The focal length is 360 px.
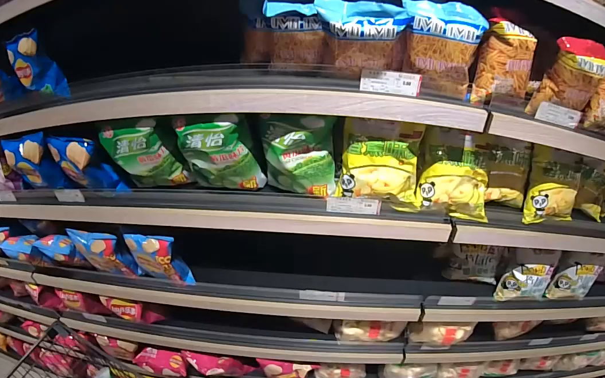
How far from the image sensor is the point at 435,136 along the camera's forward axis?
25.30 inches

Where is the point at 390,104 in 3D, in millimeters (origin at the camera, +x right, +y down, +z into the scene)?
(135, -135, 535)

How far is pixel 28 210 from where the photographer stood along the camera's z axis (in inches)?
33.50

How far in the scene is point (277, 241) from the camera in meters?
1.946

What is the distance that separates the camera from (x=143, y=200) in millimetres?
747

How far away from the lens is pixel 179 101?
1.852 feet

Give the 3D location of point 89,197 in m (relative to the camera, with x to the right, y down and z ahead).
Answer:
(-0.502, 0.002, 0.731)

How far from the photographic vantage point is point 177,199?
0.744m

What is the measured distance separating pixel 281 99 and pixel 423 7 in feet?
0.866

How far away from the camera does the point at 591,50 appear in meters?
0.424

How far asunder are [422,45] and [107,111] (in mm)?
558

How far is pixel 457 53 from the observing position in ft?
1.571

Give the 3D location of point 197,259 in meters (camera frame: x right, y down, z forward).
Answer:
(-0.603, 0.386, 1.938)

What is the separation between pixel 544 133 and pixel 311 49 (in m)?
0.433

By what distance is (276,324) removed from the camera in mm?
970
